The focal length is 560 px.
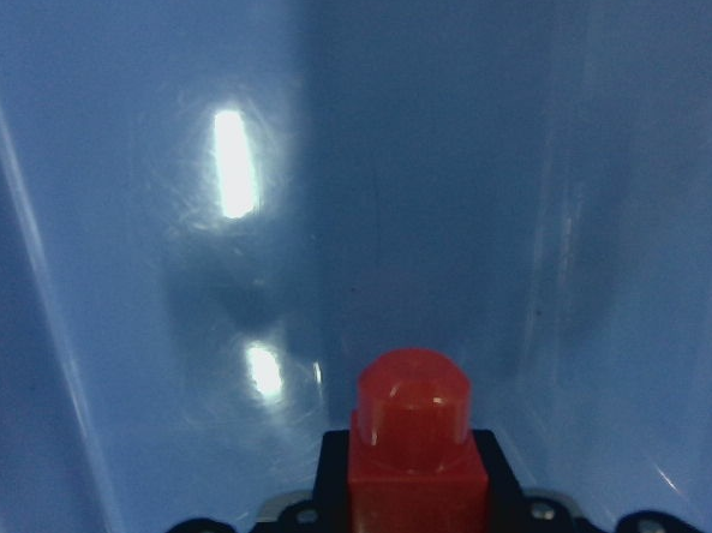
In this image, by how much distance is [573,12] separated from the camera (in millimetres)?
128

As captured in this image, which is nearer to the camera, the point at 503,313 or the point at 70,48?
the point at 70,48

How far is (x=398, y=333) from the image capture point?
0.155m

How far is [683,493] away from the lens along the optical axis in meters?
0.186

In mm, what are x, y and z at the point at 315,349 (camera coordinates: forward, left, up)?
(155, 11, -23)

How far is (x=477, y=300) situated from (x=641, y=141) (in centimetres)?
5.9

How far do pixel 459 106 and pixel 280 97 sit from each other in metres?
0.043

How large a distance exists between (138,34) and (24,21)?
2.4 cm

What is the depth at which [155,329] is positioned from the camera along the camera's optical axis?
149 millimetres

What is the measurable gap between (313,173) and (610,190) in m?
0.077

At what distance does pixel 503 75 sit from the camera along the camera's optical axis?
0.132m

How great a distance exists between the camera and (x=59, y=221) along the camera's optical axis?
13.6cm

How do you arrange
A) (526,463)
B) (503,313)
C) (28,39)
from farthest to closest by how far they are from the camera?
(526,463) > (503,313) > (28,39)

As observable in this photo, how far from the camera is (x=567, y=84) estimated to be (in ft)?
0.439

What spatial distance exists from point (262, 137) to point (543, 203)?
74mm

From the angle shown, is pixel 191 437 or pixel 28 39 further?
pixel 191 437

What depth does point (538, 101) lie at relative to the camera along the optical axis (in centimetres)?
13.5

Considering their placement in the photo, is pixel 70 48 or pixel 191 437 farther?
pixel 191 437

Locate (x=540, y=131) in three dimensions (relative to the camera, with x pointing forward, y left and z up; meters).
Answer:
(0.138, -0.046, 0.034)

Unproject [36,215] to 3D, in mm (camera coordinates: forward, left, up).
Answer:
(135, 77, 12)

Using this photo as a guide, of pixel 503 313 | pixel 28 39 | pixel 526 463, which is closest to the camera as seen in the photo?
pixel 28 39

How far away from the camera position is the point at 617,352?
16.3 cm

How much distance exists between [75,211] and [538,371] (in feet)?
0.435
